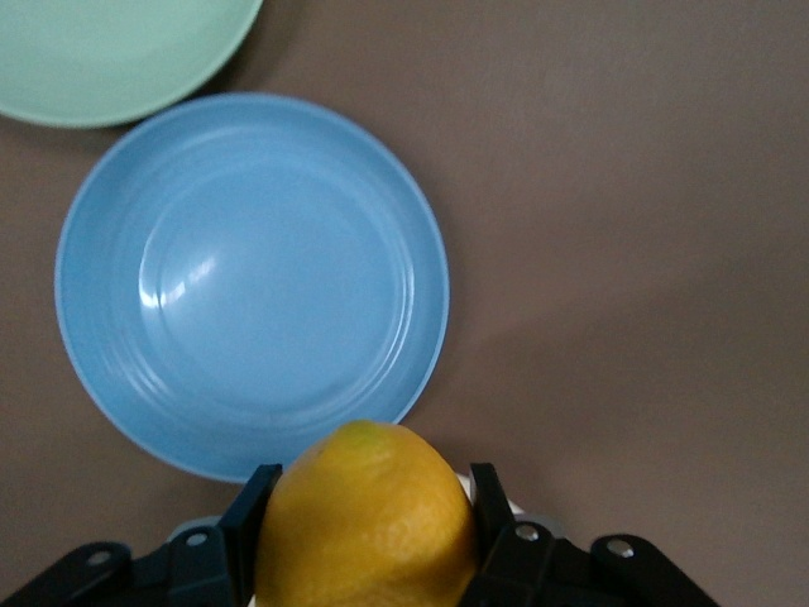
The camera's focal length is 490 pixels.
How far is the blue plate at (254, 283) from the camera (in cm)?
24.5
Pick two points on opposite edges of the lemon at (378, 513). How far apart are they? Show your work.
True size ≈ 5.6 cm
Edges: (266, 513), (472, 513)
Apparent size = 472 - 266 = 206 px
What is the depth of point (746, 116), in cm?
26.9
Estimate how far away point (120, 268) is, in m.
0.253
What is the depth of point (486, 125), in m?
0.265
